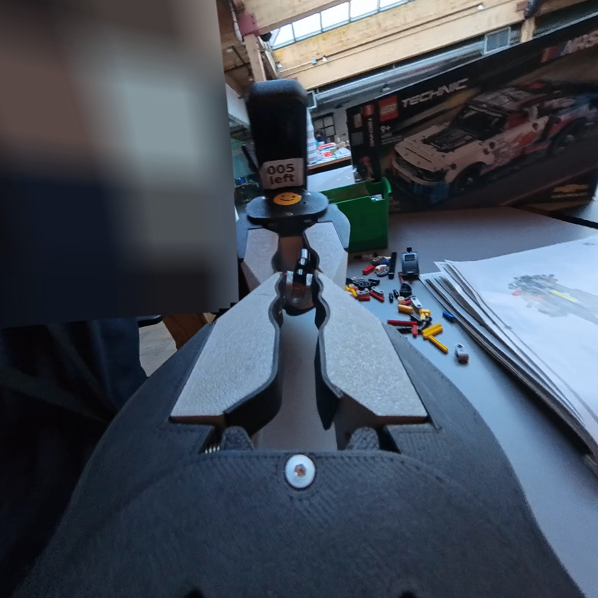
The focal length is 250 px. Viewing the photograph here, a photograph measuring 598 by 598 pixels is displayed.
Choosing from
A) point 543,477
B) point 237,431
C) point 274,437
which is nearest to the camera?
point 237,431

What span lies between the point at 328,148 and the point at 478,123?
14.076ft

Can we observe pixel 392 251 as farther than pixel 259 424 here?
Yes

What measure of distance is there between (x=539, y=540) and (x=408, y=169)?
2.266ft

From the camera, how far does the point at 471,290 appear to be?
0.27m

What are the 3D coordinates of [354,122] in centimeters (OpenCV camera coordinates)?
(13.2, -42.3, 60.1)

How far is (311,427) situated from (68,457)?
0.746ft

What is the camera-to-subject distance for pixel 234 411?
0.212 feet

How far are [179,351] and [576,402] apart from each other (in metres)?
0.22

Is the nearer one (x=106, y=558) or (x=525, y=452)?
(x=106, y=558)

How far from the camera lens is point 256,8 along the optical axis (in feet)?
12.88

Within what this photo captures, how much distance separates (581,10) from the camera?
467.7 cm

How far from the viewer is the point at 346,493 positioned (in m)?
0.05

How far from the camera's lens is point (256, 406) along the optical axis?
2.68 inches

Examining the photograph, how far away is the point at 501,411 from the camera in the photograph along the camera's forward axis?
17.8 centimetres

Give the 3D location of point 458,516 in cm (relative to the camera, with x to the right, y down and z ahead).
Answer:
(2.8, 3.8, 4.4)

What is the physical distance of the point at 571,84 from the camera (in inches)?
15.90
